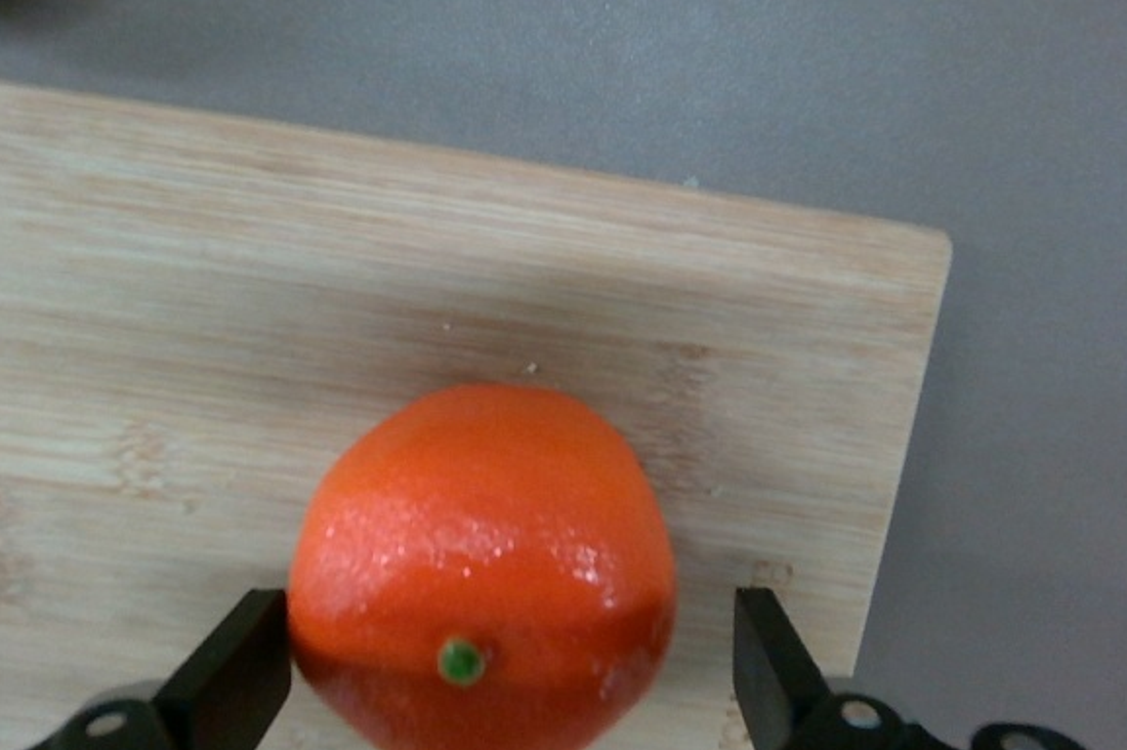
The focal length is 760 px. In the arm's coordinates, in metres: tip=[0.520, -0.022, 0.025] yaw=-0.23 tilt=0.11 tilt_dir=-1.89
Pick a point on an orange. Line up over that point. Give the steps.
Orange: at (483, 575)
Going straight down, the gripper lands at: (513, 605)
Offset right in the image ≈ -0.002 m
Offset up in the image ≈ 0.028 m
Image right, in the arm's axes = (cos(yaw), sin(yaw)) = (cos(-0.23), sin(-0.23)) = (0.974, -0.228)
Image up, in the arm's axes = (-sin(yaw), cos(yaw)) = (0.228, 0.974)
Move = offset right × image right + offset up × image up = -0.002 × (0.974, -0.228) + 0.028 × (0.228, 0.974) = (0.004, 0.028) m
Goal = tip + move = (0.520, -0.022) + (0.004, 0.028) = (0.524, 0.006) m
Length of the move = √(0.004² + 0.028²) = 0.028 m
Lined up already (within 0.02 m)? 0.028 ≥ 0.02, so no
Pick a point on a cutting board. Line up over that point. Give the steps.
Cutting board: at (188, 299)
Going straight down, the gripper lands at: (513, 605)
Offset right in the image ≈ -0.073 m
Offset up in the image ≈ 0.065 m
Image right, in the arm's axes = (cos(yaw), sin(yaw)) = (cos(-0.23), sin(-0.23)) = (0.974, -0.228)
Image up, in the arm's axes = (-sin(yaw), cos(yaw)) = (0.228, 0.974)
Move = offset right × image right + offset up × image up = -0.073 × (0.974, -0.228) + 0.065 × (0.228, 0.974) = (-0.056, 0.080) m
Goal = tip + move = (0.520, -0.022) + (-0.056, 0.080) = (0.464, 0.058) m
Length of the move = √((-0.056)² + 0.080²) = 0.098 m
Lined up already (within 0.02 m)? 0.098 ≥ 0.02, so no
